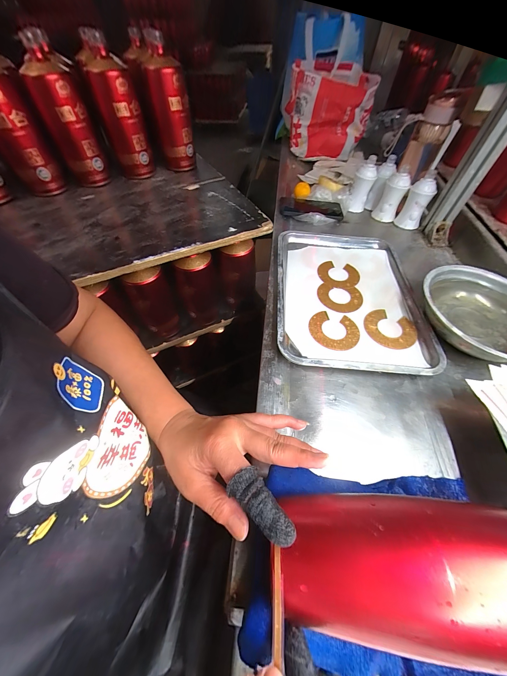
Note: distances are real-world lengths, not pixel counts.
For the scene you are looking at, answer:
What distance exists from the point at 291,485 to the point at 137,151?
0.693m

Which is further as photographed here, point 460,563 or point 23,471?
point 460,563

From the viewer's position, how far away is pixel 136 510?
20.9 centimetres

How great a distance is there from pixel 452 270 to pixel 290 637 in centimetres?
55.0

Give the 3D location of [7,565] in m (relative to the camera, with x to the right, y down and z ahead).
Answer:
(-0.138, 0.128, 0.133)

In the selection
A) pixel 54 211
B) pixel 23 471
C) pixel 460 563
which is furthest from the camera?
pixel 54 211

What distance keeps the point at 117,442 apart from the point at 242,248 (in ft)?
1.291

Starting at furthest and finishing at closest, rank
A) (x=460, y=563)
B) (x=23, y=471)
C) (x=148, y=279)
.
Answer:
1. (x=148, y=279)
2. (x=460, y=563)
3. (x=23, y=471)

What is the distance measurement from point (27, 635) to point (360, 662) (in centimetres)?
21.5

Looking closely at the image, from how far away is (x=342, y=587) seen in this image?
0.513 feet

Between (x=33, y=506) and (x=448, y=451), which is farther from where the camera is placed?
(x=448, y=451)

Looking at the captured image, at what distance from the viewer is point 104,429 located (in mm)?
183

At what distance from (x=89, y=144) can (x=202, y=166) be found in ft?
0.885

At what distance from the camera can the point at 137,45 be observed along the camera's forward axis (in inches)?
23.52

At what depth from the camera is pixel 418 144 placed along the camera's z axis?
57.3cm

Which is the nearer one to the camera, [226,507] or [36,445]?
[36,445]

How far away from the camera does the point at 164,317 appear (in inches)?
20.33

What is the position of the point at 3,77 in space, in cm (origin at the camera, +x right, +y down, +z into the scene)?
(-42.9, -44.8, 40.6)

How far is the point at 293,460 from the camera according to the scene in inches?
8.00

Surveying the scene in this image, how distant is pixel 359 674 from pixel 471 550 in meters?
0.120

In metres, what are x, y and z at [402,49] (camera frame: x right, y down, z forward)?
(0.639, -1.234, 1.009)

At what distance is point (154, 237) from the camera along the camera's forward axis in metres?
0.418

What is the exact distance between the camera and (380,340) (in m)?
0.393
